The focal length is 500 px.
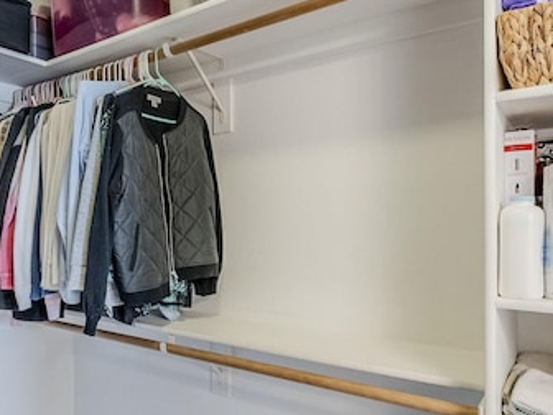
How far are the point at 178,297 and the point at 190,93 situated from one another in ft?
2.57

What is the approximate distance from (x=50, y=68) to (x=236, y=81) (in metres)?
0.73

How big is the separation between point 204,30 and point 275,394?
1.22 meters

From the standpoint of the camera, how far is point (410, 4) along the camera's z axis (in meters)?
1.42

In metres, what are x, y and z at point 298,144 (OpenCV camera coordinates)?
(0.07, -0.21, 1.66)

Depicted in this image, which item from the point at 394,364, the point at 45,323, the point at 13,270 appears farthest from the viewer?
the point at 45,323

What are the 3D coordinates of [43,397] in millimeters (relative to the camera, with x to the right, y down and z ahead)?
(-1082, 881, 2220)

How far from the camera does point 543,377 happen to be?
3.47 ft

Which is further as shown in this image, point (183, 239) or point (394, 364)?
point (183, 239)

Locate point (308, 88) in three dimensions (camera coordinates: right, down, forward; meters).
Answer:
(0.10, -0.39, 1.64)

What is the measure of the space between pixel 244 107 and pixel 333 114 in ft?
1.11

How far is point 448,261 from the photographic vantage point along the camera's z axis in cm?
141

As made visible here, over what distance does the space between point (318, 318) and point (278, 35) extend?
906 mm

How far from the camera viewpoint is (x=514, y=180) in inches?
42.3

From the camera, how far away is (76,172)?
1.40 metres

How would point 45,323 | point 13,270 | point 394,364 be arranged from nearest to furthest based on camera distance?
point 394,364 < point 13,270 < point 45,323

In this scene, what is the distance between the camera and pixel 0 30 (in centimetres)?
168

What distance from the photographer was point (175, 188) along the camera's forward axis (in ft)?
4.91

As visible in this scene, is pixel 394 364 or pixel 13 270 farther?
pixel 13 270

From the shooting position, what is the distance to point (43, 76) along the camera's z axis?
196cm

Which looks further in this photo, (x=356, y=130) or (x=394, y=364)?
(x=356, y=130)

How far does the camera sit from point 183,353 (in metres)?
1.45

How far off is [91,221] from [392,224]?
0.86m
